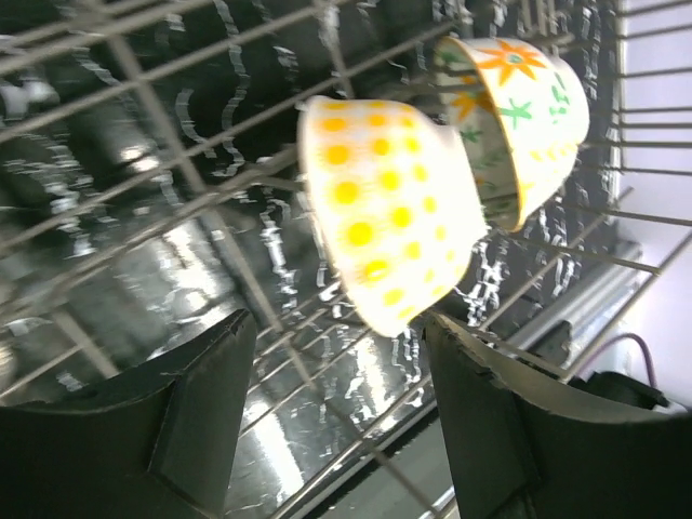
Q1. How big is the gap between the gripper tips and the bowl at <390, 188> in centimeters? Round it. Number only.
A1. 5

